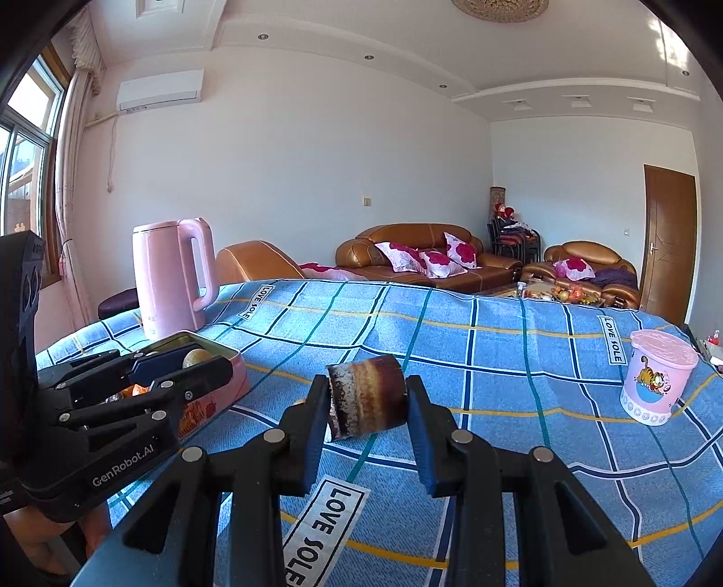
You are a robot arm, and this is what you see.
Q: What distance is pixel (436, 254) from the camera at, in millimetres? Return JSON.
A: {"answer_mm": 2697}
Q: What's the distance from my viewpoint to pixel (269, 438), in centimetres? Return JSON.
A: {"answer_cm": 7.5}
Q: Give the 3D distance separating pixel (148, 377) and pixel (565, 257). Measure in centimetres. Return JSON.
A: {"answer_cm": 392.5}
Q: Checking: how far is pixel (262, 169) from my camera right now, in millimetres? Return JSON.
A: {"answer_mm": 2112}
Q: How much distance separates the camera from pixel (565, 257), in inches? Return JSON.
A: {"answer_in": 112.6}
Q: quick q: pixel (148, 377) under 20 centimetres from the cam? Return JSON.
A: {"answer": true}
